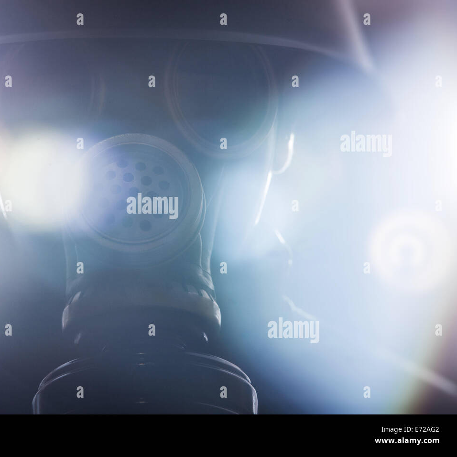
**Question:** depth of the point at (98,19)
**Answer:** About 46.1 centimetres from the camera.

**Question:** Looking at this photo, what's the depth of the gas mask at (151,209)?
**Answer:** The gas mask at (151,209) sits about 44.7 centimetres away.

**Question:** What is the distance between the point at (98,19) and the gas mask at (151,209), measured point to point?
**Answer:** Looks like 11.9 centimetres.

